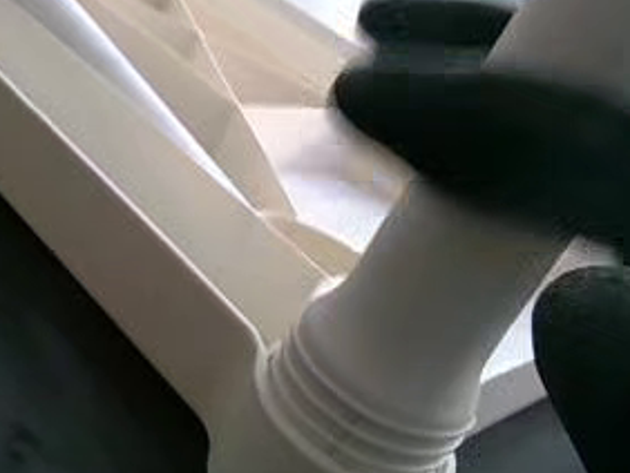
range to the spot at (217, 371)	10.3 in
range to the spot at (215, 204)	12.5 in
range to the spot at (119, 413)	10.2 in
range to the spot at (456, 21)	10.1 in
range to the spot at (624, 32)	7.6 in
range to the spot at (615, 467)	3.5 in
